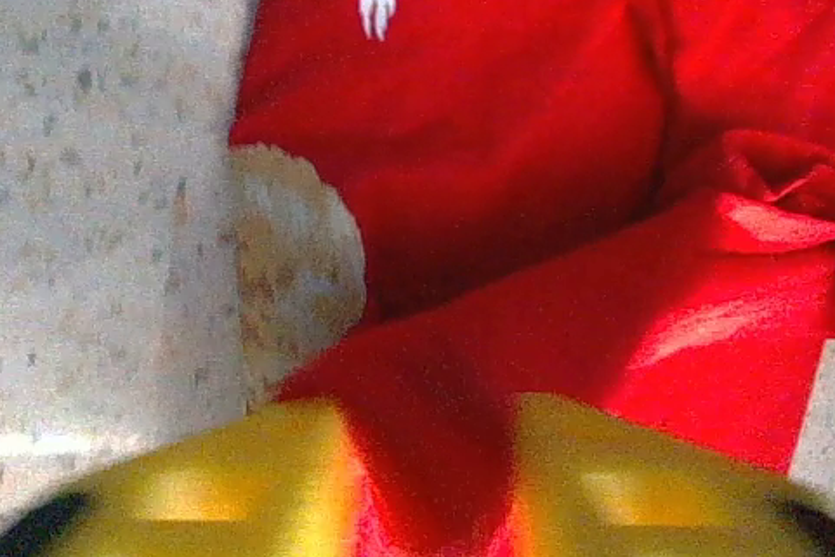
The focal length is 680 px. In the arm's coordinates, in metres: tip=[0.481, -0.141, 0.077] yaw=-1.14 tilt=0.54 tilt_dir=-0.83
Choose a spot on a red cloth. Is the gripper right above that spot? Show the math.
Red cloth: pixel (676, 49)
Going straight down, the gripper lands at: (363, 345)
Offset right in the picture ≈ 0.101 m
Offset up in the picture ≈ 0.040 m
Picture right, in the arm's axes = (cos(yaw), sin(yaw)) = (cos(-1.14), sin(-1.14)) = (0.418, -0.909)
Picture up, in the arm's axes = (-sin(yaw), cos(yaw)) = (0.909, 0.418)
Move = offset right × picture right + offset up × picture up = 0.101 × (0.418, -0.909) + 0.040 × (0.909, 0.418) = (0.079, -0.075) m
New position = tip + move = (0.481, -0.141) + (0.079, -0.075) = (0.560, -0.216) m
Distance to move = √(0.079² + (-0.075)²) = 0.109 m
Lined up (within 0.02 m)? 0.109 ≥ 0.02, so no
